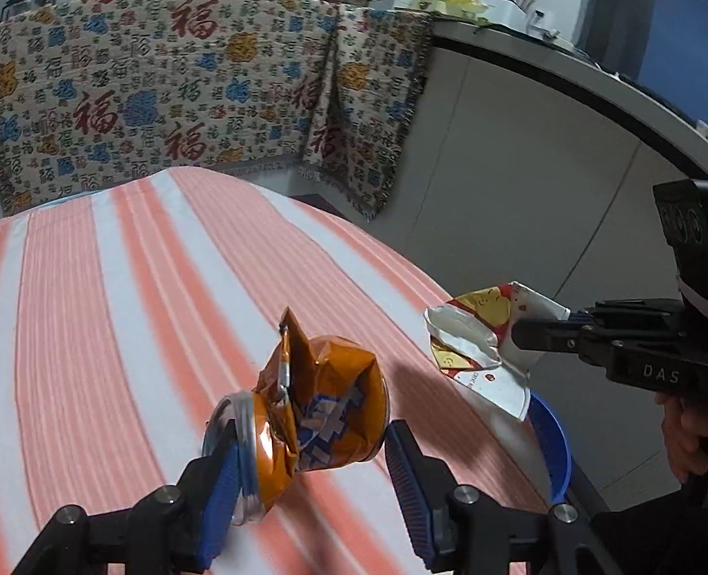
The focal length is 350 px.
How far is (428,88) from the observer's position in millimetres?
756

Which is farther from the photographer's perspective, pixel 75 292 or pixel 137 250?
pixel 137 250

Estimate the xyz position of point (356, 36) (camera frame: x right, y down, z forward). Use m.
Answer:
(0.029, -0.719, 0.811)

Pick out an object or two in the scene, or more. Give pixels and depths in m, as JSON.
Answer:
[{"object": "round table", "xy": [54, 339], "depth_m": 0.183}]

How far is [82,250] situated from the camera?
26.0cm

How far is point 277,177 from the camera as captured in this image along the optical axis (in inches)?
43.24

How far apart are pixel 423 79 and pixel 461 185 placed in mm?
290

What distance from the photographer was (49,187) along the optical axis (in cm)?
61.9

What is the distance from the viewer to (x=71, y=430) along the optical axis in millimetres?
142

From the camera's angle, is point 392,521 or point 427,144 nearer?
point 392,521

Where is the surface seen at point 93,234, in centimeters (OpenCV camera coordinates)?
(-25.7, -6.3, 28.0)

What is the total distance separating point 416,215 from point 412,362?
2.362 ft

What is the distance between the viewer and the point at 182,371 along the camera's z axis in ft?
0.650

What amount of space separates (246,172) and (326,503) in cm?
102.3

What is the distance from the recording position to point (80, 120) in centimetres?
58.5

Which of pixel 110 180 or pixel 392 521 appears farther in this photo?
pixel 110 180

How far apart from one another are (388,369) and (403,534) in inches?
4.41

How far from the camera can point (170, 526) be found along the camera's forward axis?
0.178 feet
